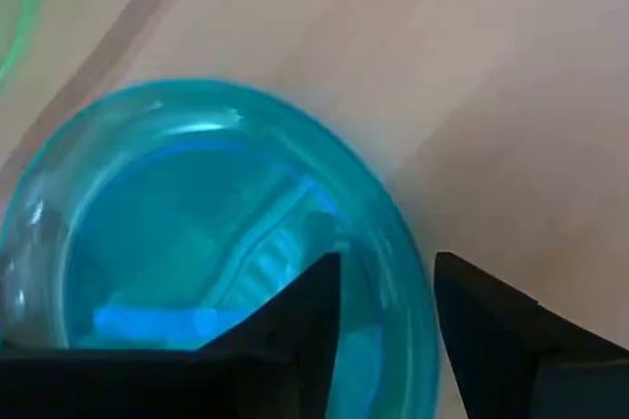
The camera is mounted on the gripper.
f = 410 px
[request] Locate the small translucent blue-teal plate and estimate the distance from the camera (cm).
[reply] (159, 220), 13.9cm
